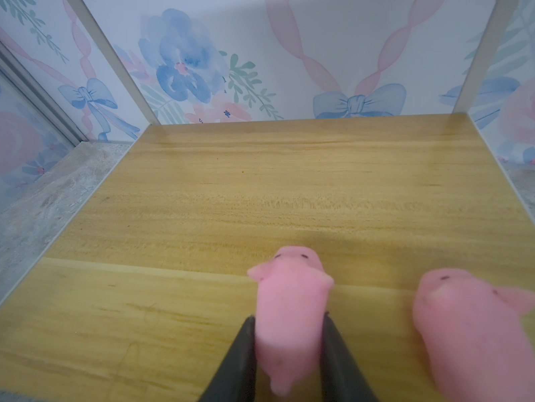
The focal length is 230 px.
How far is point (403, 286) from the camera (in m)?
0.107
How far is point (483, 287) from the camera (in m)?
0.079
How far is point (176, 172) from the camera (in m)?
0.181
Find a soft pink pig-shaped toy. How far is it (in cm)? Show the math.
Pixel: (295, 283)
Endpoints: (255, 324), (323, 317)
Span in the image = sqrt((323 - 255)**2 + (324 - 317)**2) = 68 px
Actual span ~ 2.5 cm
Depth = focal length * actual span / span in the image = 230 * 2.5 / 68 = 8.5 cm
